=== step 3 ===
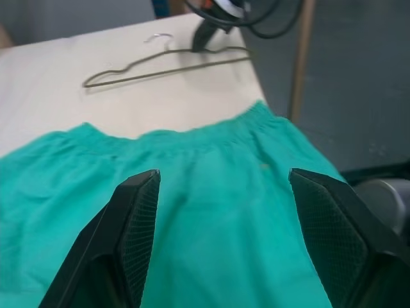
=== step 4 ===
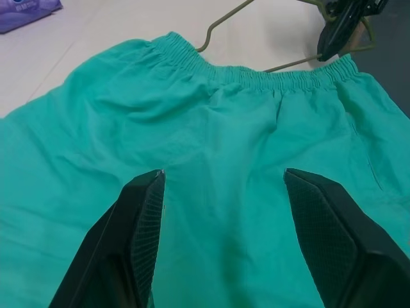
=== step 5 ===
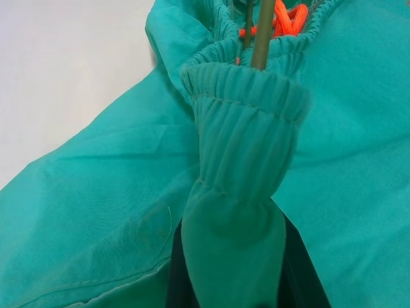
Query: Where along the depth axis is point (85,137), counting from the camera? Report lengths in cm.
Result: 14.8 centimeters.
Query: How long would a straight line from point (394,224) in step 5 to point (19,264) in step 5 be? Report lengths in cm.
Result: 17.3 centimeters.
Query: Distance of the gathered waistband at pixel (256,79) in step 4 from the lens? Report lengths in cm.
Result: 27.6 centimeters.
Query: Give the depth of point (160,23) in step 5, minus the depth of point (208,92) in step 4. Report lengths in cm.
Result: -11.8 centimeters.
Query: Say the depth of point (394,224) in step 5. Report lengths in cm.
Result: 11.1 centimeters.
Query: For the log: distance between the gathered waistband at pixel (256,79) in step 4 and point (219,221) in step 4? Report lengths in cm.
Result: 16.8 centimeters.
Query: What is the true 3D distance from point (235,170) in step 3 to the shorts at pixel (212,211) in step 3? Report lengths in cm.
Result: 4.7 centimeters.
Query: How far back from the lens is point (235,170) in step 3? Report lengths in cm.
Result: 23.4 centimeters.
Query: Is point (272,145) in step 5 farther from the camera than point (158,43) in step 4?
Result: No.
